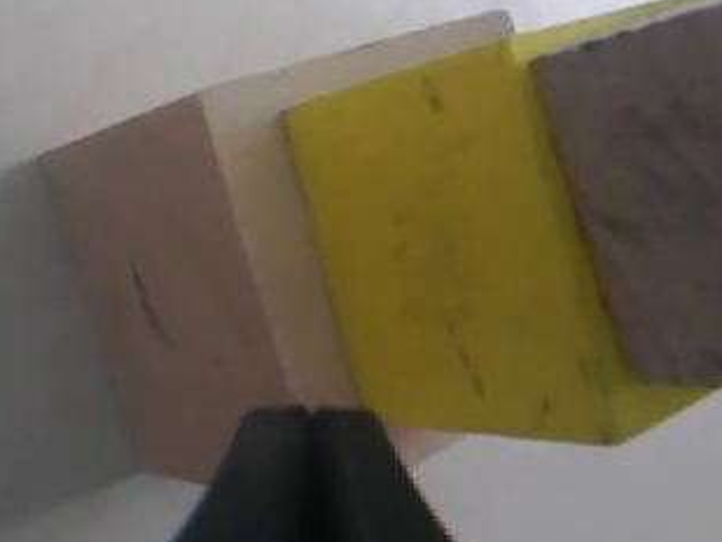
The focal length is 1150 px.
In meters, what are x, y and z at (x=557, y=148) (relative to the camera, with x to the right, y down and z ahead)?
(0.027, -0.017, 0.161)

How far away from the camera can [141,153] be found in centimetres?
22.1

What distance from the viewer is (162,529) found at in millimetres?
277

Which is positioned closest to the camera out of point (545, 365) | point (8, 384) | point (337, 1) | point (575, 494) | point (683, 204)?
point (683, 204)

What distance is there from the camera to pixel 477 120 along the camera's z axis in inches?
6.60

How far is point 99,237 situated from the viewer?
0.250 meters

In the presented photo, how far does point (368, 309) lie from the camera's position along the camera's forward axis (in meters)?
0.203

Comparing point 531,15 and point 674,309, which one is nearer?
point 674,309

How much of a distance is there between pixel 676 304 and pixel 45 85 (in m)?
0.167

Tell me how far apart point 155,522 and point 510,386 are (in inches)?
5.00

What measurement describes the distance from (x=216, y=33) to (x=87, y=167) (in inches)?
2.62

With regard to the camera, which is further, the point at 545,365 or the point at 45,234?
the point at 45,234

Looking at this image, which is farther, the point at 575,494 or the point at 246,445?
the point at 575,494

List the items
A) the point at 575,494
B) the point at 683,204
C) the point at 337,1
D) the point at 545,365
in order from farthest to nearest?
the point at 575,494 → the point at 337,1 → the point at 545,365 → the point at 683,204

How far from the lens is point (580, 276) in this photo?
16.3 centimetres

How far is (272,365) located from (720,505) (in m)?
0.237

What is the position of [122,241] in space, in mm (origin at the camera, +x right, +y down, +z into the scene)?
(-51, -6, 242)

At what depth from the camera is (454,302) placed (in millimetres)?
184

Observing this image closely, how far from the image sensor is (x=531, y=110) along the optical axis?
0.525 feet

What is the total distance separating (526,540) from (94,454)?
0.451 ft

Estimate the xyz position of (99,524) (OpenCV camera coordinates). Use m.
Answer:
(-0.060, 0.058, 0.267)

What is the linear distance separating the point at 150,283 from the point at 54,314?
0.038 m

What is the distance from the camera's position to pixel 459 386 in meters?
0.189
